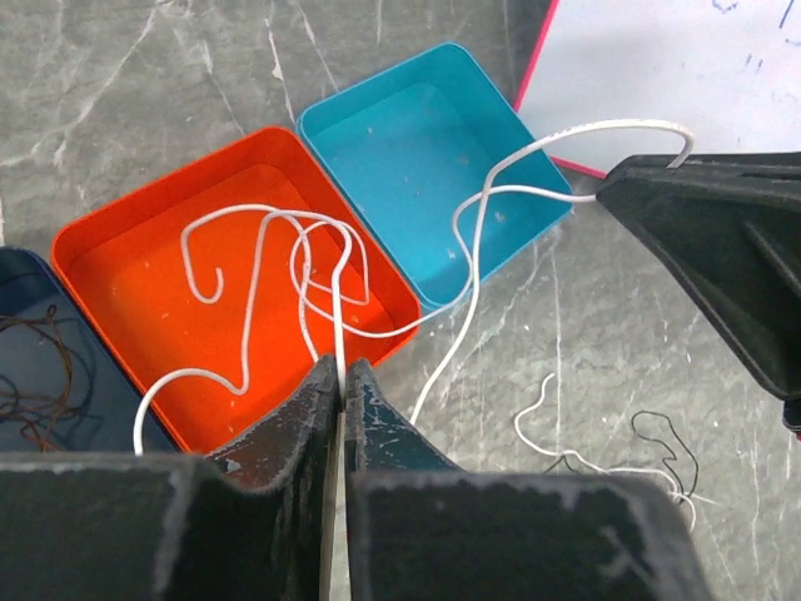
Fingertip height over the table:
26 centimetres
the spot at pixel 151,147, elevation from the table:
0 centimetres
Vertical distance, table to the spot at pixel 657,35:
11 centimetres
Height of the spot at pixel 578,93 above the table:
6 centimetres
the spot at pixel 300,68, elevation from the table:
0 centimetres
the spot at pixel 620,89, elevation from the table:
7 centimetres
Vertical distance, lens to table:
40 centimetres
